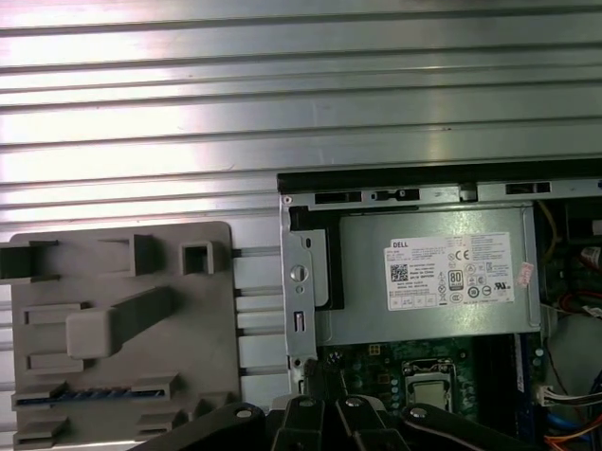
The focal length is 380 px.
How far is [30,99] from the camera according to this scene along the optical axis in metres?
0.38

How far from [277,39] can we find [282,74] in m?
0.04

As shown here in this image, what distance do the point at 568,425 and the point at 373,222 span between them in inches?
11.21

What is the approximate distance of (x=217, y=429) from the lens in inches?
3.63

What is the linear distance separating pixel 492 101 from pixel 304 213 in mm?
294

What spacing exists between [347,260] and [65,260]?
299mm

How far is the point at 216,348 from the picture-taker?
1.212 feet

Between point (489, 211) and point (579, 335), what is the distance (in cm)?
25.7

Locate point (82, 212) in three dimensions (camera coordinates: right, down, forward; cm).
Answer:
(-22.3, -1.3, 37.8)

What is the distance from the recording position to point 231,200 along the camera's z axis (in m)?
0.38

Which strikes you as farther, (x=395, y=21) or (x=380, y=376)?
(x=395, y=21)

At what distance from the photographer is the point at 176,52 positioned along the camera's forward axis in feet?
1.27

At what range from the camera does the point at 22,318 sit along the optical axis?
1.157 feet

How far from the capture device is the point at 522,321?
225 millimetres

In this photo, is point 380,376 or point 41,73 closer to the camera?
point 380,376

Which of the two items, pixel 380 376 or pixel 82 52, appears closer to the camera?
pixel 380 376

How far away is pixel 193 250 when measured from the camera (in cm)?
34.9

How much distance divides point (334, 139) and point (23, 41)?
33.7 centimetres

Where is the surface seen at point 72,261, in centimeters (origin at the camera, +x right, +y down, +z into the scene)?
(-22.7, 3.5, 36.9)

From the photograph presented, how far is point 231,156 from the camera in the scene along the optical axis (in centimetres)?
38.4

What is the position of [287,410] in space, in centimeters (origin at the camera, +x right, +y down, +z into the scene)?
(-0.4, 5.2, 10.5)
